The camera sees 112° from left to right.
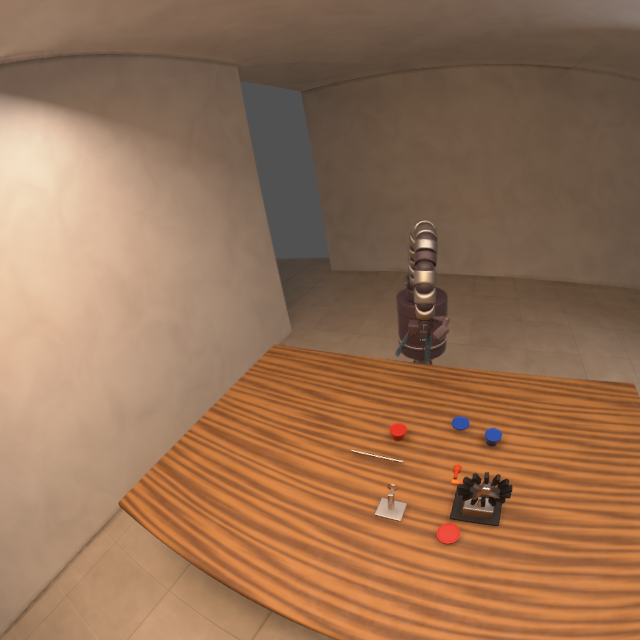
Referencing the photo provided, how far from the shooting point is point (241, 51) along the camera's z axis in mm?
2168

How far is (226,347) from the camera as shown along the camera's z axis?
2.90m

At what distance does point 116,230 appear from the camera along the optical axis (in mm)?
1823

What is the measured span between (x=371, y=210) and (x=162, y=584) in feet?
16.42

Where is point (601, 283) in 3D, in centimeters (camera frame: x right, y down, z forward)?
(412.0, -53.4, 354.5)

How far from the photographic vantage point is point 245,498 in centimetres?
114.0

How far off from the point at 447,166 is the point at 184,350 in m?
3.95

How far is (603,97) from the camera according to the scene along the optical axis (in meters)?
2.37

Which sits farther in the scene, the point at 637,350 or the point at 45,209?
the point at 637,350

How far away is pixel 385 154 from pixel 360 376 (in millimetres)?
3723

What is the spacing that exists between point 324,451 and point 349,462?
126 mm

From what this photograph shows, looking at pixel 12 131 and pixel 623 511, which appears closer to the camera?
pixel 623 511

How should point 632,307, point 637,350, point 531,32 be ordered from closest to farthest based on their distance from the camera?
point 531,32 < point 637,350 < point 632,307

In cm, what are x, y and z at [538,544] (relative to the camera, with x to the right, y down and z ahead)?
(71.4, 73.4, 72.6)

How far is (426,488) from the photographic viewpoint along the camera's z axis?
1057mm

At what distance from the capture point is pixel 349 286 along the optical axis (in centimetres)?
484.7

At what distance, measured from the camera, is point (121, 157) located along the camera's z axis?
5.722ft

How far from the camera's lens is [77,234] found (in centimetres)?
157.4

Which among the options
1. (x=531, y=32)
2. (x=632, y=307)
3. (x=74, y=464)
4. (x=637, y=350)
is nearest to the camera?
(x=74, y=464)

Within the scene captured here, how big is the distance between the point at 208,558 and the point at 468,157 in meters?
4.78

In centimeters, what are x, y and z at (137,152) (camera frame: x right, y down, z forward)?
(-127.8, -117.3, 184.6)

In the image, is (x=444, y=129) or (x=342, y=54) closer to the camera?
(x=342, y=54)

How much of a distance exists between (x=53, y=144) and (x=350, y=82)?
403.3 cm
